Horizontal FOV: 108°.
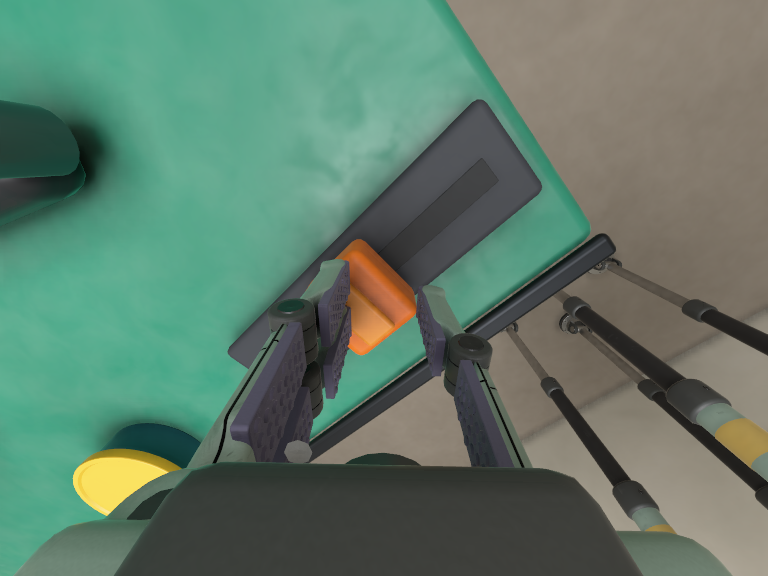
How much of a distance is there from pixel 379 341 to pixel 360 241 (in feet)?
0.208

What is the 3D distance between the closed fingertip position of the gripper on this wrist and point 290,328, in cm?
5.7

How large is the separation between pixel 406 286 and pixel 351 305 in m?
0.042

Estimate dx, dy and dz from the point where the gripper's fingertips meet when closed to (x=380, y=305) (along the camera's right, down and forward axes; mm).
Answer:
(-2, -4, 31)

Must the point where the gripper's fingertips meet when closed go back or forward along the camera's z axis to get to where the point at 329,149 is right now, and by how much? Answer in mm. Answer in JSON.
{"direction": "forward", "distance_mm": 51}

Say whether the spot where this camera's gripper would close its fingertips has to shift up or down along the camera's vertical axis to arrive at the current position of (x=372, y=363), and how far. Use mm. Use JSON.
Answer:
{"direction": "down", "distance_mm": 55}

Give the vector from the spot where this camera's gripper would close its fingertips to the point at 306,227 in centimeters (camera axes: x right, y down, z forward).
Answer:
(-5.7, -5.8, 7.3)

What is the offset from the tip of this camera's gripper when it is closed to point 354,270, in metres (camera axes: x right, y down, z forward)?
(-0.016, -0.024, 0.022)

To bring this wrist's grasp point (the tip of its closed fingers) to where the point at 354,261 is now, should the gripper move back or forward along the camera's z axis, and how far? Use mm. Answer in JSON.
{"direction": "forward", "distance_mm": 20}

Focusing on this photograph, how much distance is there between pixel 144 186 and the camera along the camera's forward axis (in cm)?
19.4

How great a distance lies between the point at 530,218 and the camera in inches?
7.90

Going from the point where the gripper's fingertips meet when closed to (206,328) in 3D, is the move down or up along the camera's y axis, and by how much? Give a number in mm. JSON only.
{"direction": "down", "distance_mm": 21}

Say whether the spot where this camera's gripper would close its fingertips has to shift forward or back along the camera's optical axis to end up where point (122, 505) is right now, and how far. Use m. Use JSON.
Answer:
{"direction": "back", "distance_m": 0.093}

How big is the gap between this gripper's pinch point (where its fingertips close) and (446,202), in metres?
0.090

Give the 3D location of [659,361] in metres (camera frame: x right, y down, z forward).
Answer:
(0.453, 0.121, 0.459)

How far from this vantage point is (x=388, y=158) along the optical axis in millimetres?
185

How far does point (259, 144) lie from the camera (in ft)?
0.599

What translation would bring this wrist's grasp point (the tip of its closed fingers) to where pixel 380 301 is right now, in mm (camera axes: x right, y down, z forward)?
(-2, -6, 30)

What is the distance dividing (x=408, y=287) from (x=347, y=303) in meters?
0.046

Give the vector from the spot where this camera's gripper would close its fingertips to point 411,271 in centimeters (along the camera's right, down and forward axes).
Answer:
(2.0, -2.6, 6.5)
